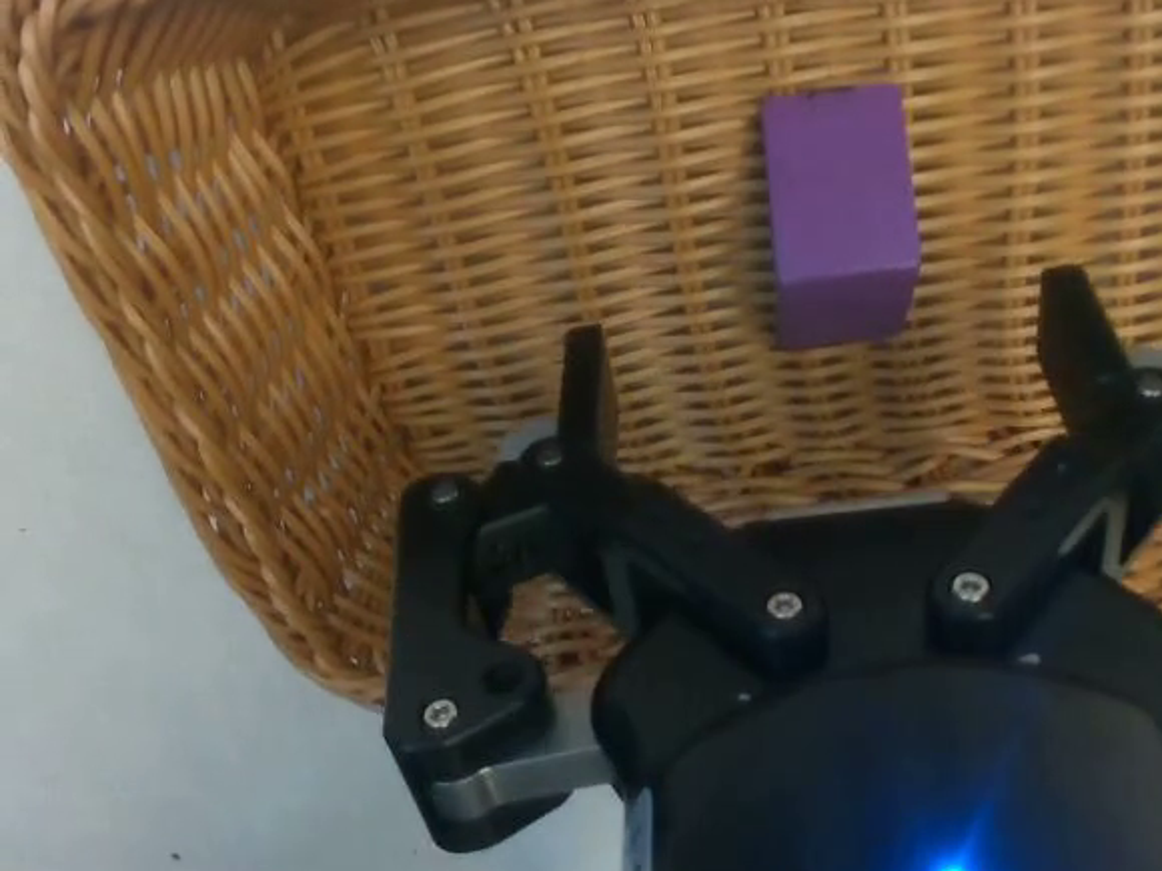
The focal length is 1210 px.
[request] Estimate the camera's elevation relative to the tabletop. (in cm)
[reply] 28.4
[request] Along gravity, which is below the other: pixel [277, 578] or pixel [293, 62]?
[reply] pixel [293, 62]
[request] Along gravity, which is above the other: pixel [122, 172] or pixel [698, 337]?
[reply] pixel [122, 172]
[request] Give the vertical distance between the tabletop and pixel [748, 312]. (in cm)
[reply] 1.5
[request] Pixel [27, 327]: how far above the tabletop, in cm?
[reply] 0.0
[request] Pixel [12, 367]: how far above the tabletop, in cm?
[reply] 0.0
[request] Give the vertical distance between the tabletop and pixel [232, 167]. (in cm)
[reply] 2.8
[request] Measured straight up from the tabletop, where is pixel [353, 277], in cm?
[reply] 1.8
